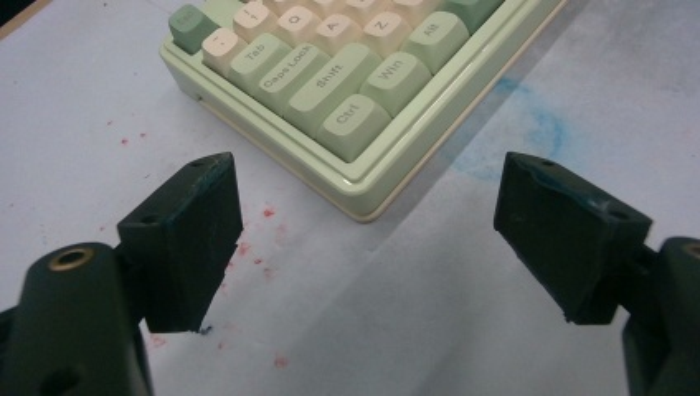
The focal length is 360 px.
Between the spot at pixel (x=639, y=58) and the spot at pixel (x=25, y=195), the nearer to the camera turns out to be the spot at pixel (x=639, y=58).
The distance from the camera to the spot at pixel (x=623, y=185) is 11.7 centimetres.
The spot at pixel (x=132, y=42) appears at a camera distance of 24.6 centimetres.
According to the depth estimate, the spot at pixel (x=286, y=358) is 12.0 centimetres from the camera.
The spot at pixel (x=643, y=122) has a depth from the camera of 12.5 centimetres.
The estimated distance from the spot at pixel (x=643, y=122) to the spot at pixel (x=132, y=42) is 29.3 centimetres.
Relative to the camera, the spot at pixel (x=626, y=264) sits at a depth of 7.1 centimetres.
